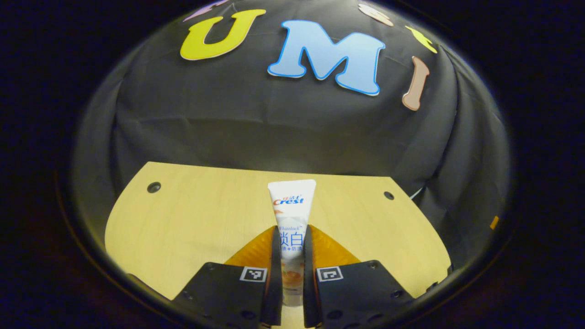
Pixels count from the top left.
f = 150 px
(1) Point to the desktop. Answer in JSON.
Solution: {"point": [192, 214]}
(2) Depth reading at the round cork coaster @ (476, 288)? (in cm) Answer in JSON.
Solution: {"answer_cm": null}
